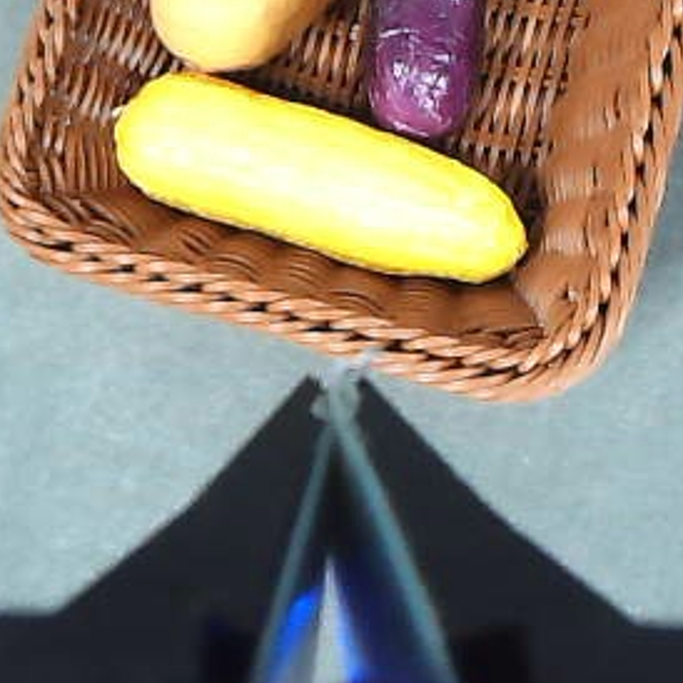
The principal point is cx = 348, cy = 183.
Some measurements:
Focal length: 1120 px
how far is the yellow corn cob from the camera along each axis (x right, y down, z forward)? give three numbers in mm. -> -9, -1, 332
